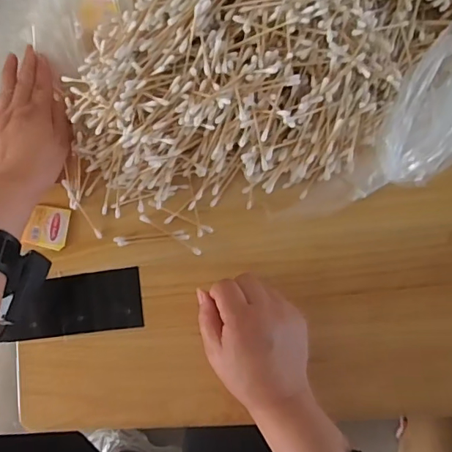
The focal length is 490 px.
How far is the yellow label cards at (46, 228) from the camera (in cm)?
51.0
